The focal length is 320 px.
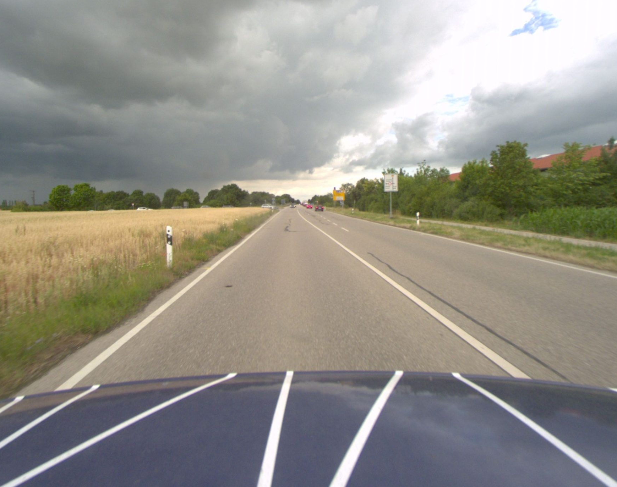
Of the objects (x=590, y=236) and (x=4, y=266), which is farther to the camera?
(x=590, y=236)

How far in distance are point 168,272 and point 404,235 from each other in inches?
489

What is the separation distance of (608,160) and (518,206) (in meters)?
8.62

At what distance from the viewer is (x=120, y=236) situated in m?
9.93

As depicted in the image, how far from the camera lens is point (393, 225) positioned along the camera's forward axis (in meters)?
24.1

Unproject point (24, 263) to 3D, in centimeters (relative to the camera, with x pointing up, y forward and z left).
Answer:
(-40, 634, 582)

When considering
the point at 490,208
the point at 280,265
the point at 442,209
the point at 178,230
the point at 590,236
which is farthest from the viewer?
the point at 442,209

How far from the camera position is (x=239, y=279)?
7.41 metres

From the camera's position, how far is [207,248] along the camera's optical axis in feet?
36.6

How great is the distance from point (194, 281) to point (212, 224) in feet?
36.6

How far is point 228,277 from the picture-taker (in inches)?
300

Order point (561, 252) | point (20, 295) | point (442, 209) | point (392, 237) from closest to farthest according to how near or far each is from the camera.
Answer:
point (20, 295)
point (561, 252)
point (392, 237)
point (442, 209)

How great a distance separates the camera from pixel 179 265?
8.33 meters

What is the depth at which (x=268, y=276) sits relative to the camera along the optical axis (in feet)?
24.9

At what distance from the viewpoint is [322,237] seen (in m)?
15.4

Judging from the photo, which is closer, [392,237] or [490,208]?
[392,237]

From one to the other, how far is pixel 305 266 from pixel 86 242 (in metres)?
5.77

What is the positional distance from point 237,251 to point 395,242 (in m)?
6.50

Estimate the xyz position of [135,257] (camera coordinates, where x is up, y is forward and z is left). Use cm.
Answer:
(-36, 826, 453)

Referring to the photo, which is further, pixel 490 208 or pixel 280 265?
pixel 490 208

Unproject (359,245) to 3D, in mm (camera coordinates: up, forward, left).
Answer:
(-23, 12633, -1930)

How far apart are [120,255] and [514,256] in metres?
11.2

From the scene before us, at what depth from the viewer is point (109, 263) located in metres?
7.40
